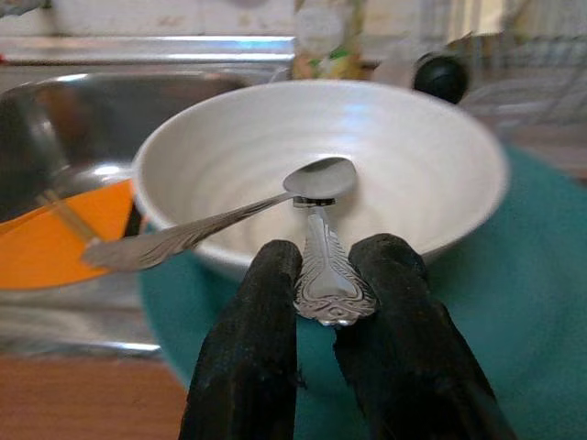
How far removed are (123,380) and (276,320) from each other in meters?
0.133

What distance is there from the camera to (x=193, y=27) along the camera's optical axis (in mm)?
549

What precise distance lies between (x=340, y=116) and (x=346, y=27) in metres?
0.223

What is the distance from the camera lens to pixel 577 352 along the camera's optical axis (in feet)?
0.446

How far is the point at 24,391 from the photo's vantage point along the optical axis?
0.163m

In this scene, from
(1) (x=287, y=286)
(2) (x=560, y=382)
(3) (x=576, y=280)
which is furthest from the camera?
(3) (x=576, y=280)

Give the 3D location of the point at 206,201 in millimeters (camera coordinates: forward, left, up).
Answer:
(202, 47, 9)

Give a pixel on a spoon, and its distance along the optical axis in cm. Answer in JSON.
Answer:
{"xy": [320, 266], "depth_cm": 9.3}

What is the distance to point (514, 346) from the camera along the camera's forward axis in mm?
148

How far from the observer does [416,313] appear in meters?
0.065

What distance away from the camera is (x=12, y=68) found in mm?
542

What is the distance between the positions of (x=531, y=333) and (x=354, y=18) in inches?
14.41

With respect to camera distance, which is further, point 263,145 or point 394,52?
point 394,52

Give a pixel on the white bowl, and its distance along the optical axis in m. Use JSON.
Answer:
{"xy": [404, 175], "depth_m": 0.210}

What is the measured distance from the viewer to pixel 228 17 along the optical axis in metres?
0.536

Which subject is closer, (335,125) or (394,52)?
(335,125)

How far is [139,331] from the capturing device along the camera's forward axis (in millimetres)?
178

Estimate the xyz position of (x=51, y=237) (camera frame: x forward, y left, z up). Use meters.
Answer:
(0.384, 0.252, -0.022)

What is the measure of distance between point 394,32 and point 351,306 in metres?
0.538
